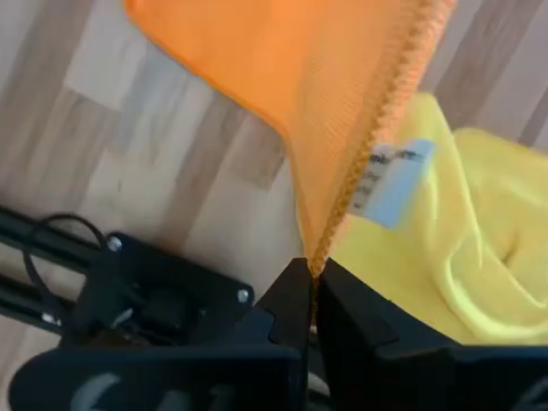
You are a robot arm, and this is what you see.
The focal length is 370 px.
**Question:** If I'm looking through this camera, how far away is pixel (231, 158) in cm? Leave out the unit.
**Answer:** 29.8

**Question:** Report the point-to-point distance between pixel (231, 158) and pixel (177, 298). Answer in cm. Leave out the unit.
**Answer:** 11.6

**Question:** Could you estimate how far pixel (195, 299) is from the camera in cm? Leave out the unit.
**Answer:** 29.1

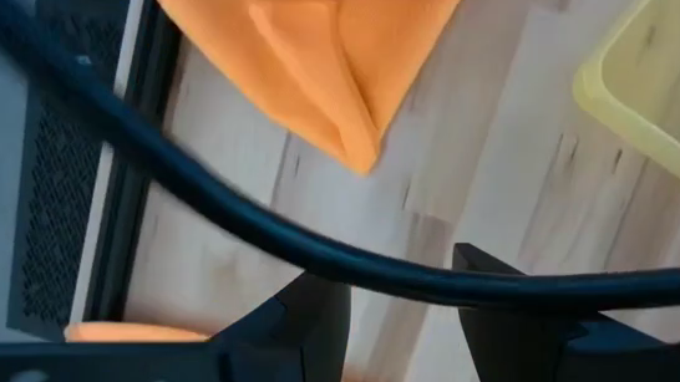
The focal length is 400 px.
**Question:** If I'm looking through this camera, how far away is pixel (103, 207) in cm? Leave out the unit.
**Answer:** 30.4

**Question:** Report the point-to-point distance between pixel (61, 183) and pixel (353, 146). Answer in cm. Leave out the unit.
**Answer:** 59.5

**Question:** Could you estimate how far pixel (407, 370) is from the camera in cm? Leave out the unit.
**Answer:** 28.7

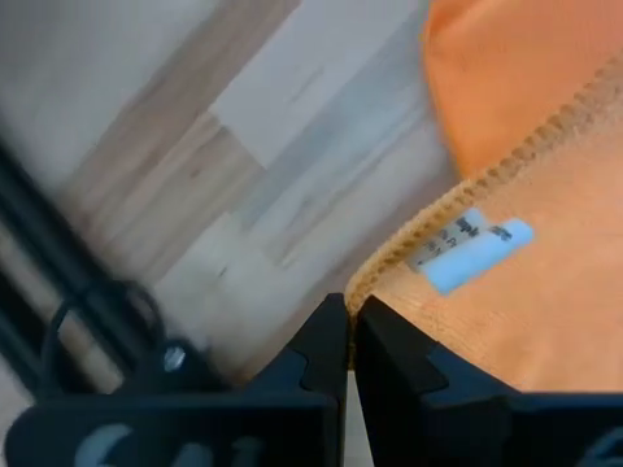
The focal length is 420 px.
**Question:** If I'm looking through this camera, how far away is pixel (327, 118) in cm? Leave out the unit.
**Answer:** 19.9

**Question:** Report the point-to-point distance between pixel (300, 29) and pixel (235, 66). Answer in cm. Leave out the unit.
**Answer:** 3.6

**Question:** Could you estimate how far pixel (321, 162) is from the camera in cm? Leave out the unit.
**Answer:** 20.1

